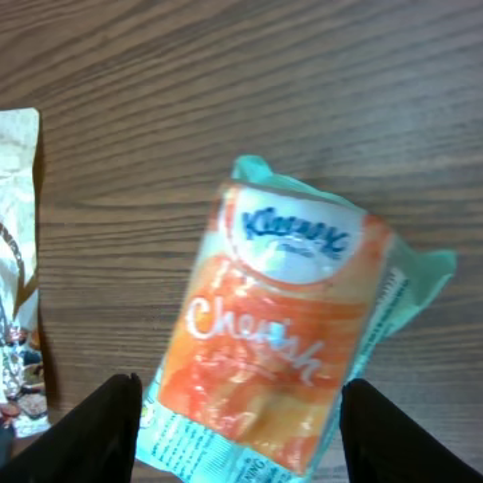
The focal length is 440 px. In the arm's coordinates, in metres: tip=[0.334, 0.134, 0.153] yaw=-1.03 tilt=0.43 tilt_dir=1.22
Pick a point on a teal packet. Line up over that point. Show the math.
Teal packet: at (310, 283)
Spot straight below the gripper: (272, 351)
Error right in the picture ≈ 0.011 m
Error up in the picture ≈ 0.020 m
Picture right, in the arm's axes = (cos(yaw), sin(yaw)) = (cos(-1.03), sin(-1.03)) = (0.515, -0.857)
Picture up, in the arm's axes = (-sin(yaw), cos(yaw)) = (0.857, 0.515)
Move = error right * picture right + error up * picture up = 0.011 * (0.515, -0.857) + 0.020 * (0.857, 0.515) = (0.023, 0.001) m
New position = tip + move = (0.334, 0.134) + (0.023, 0.001) = (0.357, 0.135) m
Distance to move = sqrt(0.023^2 + 0.001^2) = 0.023 m
Lined up to begin with (within 0.02 m)? 0.023 >= 0.02, so no
